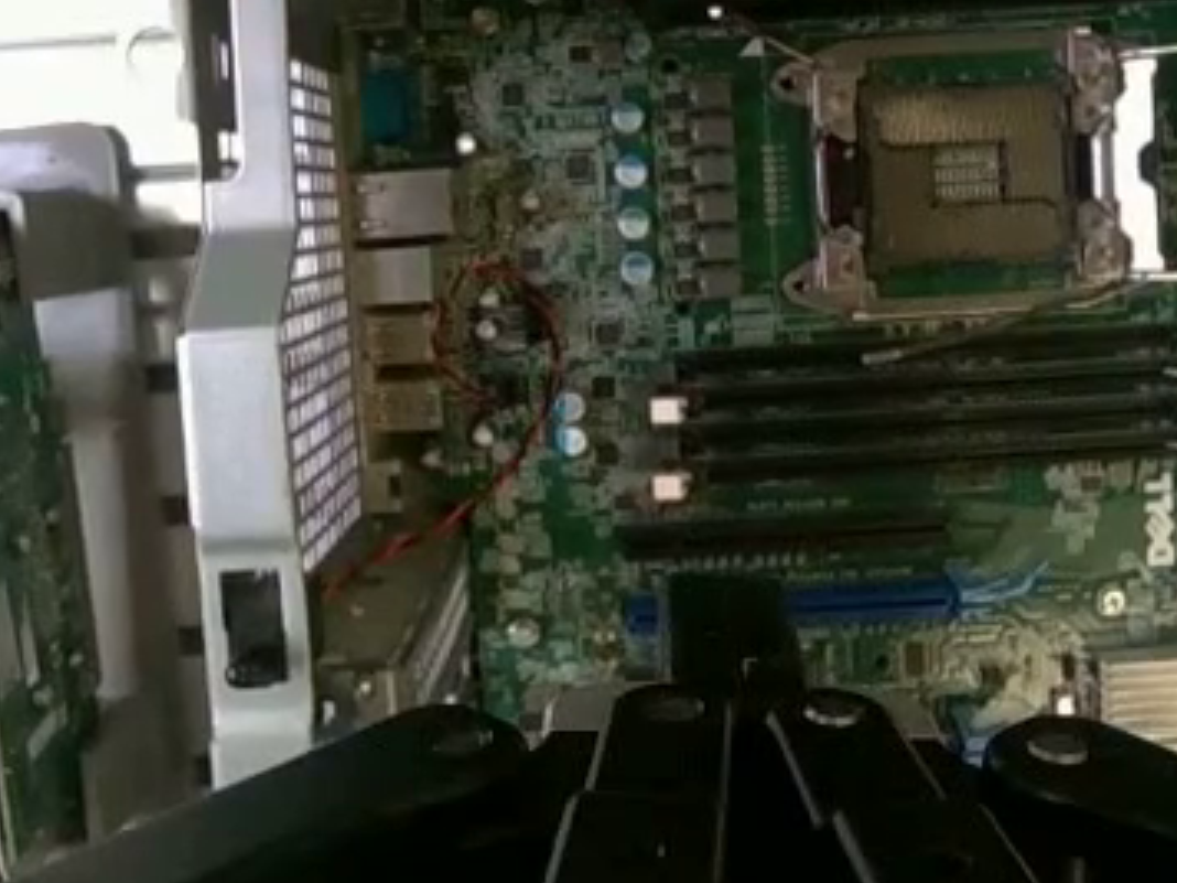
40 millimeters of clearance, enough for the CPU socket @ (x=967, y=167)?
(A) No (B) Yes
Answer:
(A) No
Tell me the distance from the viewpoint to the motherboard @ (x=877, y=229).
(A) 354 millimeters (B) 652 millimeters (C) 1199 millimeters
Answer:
(A) 354 millimeters
